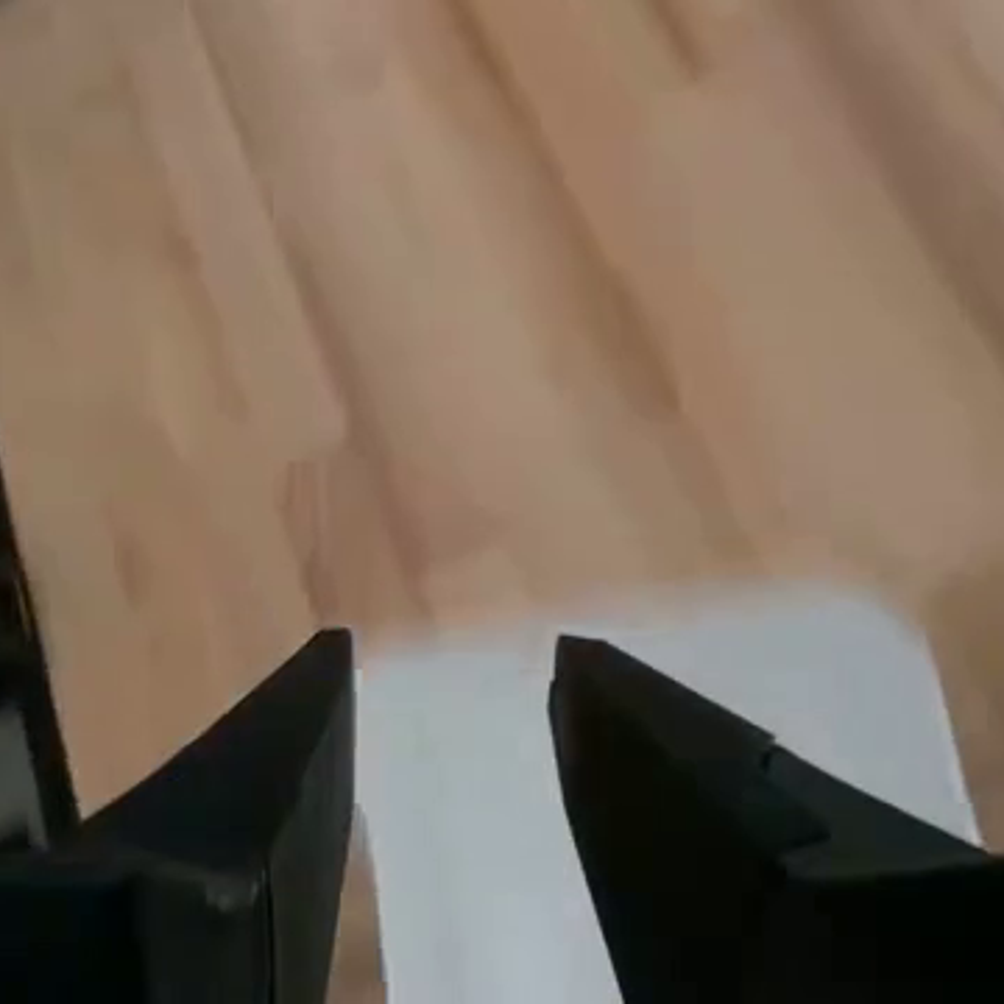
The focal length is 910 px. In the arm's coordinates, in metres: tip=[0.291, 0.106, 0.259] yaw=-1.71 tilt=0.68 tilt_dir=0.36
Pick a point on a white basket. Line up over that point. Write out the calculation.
White basket: pixel (464, 804)
Where the gripper would land: (656, 697)
Error right in the picture ≈ -0.075 m
Error up in the picture ≈ -0.042 m
Picture right, in the arm's axes = (cos(yaw), sin(yaw)) = (cos(-1.71), sin(-1.71)) = (-0.139, -0.990)
Picture up, in the arm's axes = (-sin(yaw), cos(yaw)) = (0.990, -0.139)
Move = error right × picture right + error up × picture up = -0.075 × (-0.139, -0.990) + (-0.042) × (0.990, -0.139) = (-0.031, 0.080) m
Target = tip + move = (0.291, 0.106) + (-0.031, 0.080) = (0.260, 0.186) m
Distance to move = √((-0.031)² + 0.080²) = 0.086 m
Lined up already (within 0.02 m)? 0.086 ≥ 0.02, so no
